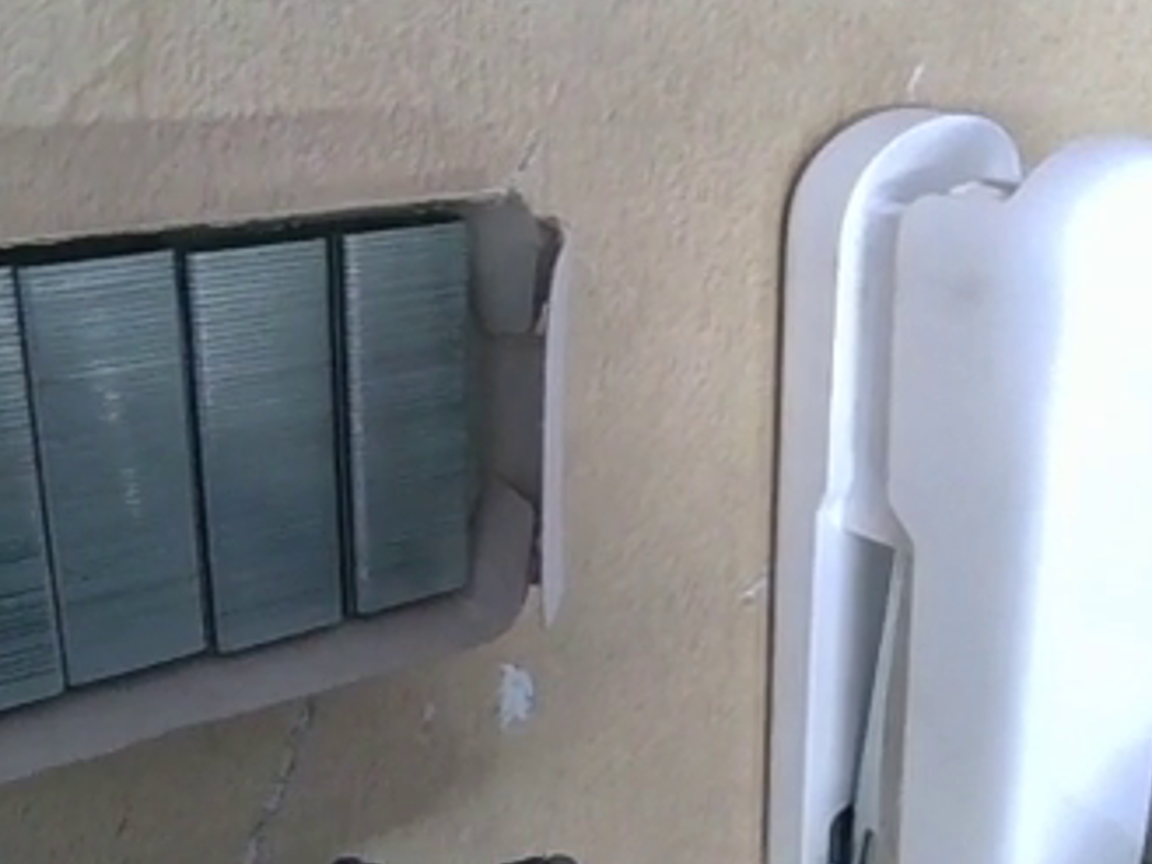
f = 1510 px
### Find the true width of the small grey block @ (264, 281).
~1.1 cm

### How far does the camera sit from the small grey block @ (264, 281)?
~12.0 cm

